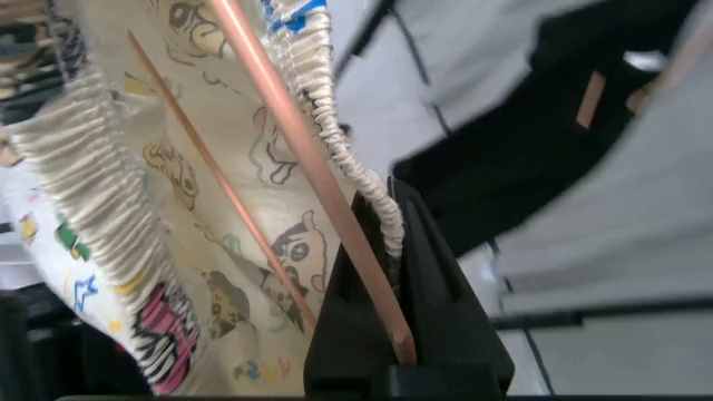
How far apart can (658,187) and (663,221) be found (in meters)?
0.091

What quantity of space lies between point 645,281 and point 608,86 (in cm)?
86.8

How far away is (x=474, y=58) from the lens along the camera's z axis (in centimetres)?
143.1

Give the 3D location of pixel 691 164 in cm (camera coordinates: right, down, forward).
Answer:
(84.2, -8.5, 89.0)

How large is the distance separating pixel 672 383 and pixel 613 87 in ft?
3.546

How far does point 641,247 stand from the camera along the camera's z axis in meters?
1.013

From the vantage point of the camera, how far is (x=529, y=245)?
1.345 m

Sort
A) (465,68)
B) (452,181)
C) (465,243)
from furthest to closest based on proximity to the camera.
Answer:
(465,68) → (452,181) → (465,243)

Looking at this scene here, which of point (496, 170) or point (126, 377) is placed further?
point (126, 377)

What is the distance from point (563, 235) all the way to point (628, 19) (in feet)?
2.950

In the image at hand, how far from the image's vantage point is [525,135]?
1.697ft

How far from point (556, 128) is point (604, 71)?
0.290 ft

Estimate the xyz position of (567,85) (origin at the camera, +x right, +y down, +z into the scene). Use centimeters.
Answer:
(29.9, -15.9, 50.2)

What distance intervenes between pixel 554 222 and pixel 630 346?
43.8 cm

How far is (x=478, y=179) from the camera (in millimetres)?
545

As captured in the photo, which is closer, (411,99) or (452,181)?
(452,181)

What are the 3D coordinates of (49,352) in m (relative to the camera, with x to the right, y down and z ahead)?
(-0.579, 0.293, 0.673)

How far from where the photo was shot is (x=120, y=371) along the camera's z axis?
674 mm

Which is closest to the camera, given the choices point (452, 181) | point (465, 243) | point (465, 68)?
point (465, 243)

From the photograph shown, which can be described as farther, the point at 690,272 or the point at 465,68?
the point at 465,68

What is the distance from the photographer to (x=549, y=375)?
1373 millimetres

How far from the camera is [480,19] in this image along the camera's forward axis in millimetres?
1399

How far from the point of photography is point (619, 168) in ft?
3.407
